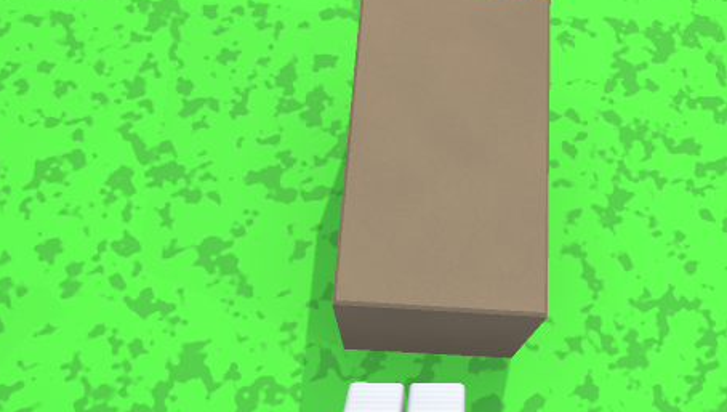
Give me the depth of the box at (445, 172).
A: 0.044 meters B: 0.089 meters C: 0.178 meters D: 0.356 meters
Answer:
C
Nearer to camera: point (154, 212), or point (444, 226)?
A: point (154, 212) B: point (444, 226)
Answer:
B
Find the depth of point (465, 351).
A: 0.112 meters B: 0.060 meters C: 0.210 meters
Answer:
C
